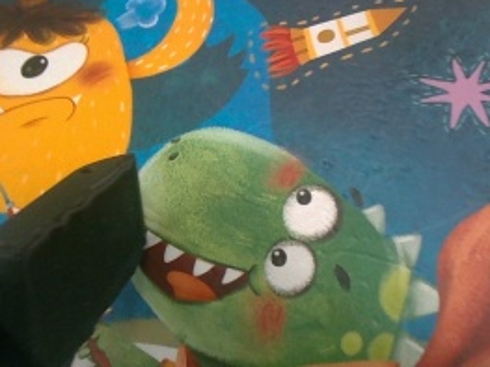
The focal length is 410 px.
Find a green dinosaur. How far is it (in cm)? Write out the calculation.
Location: (274, 280)
Opposite edges: (148, 246), (418, 246)
Apparent span = 418 - 148 = 270 px
Real span ≈ 5.7 cm
Depth = focal length * real span / apparent span = 410 * 5.7 / 270 = 8.7 cm
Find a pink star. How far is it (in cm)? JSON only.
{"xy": [466, 90], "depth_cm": 9.6}
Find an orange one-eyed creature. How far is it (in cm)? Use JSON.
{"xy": [19, 97], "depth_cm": 10.6}
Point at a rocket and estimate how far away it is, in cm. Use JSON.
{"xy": [293, 45], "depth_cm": 10.5}
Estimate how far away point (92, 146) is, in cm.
9.8
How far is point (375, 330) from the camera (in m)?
0.08
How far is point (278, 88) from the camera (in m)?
0.10
